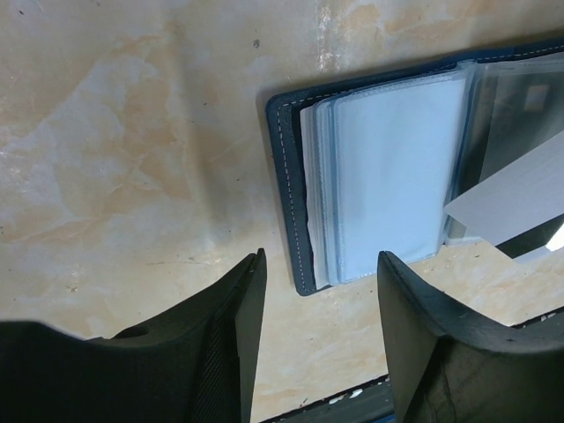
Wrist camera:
please estimate depth for the spot at 42,246
Give it in cm. Tell me briefly.
Estimated at 14.1 centimeters.
Where along the depth axis is the spot at 503,218, counting from the camera? Give it in cm. Tell me briefly.
Around 15.7 centimeters.
From the camera, how far is the spot at 336,307? Give it in cm. Tell me briefly.
Roughly 21.4 centimeters.
What depth would a depth sensor at the camera report for the spot at 328,167? Give it in cm. Answer in a sentence.
It's 14.3 centimeters away.
